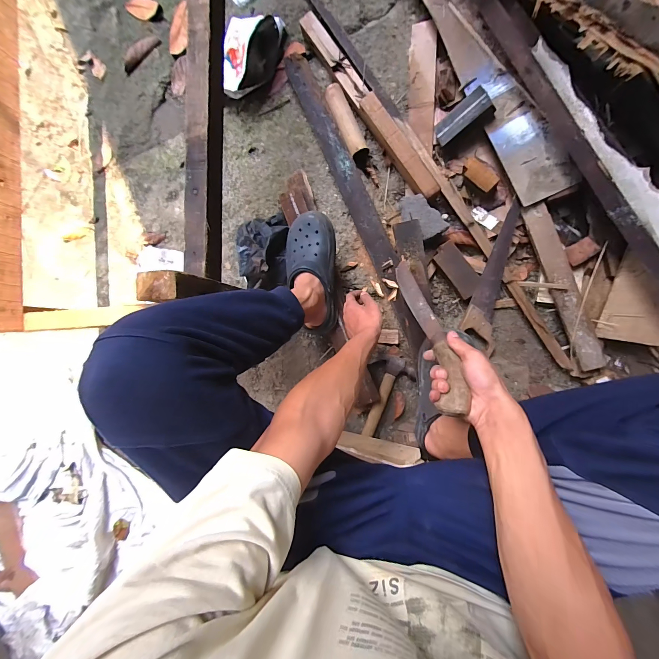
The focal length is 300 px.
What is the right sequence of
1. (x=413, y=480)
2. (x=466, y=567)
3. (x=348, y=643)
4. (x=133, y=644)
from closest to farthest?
(x=133, y=644) < (x=348, y=643) < (x=466, y=567) < (x=413, y=480)

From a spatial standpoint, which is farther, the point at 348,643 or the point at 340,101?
the point at 340,101

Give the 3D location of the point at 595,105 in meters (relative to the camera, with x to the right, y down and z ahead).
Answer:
(0.485, -0.409, 0.552)

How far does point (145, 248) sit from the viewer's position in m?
0.912

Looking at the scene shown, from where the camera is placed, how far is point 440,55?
2.323 feet

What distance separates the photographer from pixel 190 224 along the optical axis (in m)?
0.523

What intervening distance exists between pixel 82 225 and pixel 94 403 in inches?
38.89

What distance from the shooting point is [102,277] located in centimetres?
94.9

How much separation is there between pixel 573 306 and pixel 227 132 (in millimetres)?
977

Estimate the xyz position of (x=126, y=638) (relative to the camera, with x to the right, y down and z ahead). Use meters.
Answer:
(-0.111, 0.169, 0.166)

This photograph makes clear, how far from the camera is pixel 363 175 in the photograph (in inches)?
31.17

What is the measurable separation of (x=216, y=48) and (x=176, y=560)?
75.5 centimetres

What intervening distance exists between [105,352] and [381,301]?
63.1 cm

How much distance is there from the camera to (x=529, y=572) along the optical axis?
0.293 meters

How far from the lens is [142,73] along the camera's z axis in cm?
91.1

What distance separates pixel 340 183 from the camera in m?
0.755

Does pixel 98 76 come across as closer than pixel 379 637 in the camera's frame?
No

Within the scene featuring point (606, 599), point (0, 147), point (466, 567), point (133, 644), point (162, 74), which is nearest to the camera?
point (133, 644)

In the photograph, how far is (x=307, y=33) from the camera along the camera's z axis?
0.757 meters

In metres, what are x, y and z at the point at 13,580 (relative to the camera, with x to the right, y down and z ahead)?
(-1.053, 0.837, 1.010)

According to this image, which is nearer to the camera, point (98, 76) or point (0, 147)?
point (0, 147)

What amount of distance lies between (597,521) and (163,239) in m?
1.071

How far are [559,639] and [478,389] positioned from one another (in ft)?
0.744
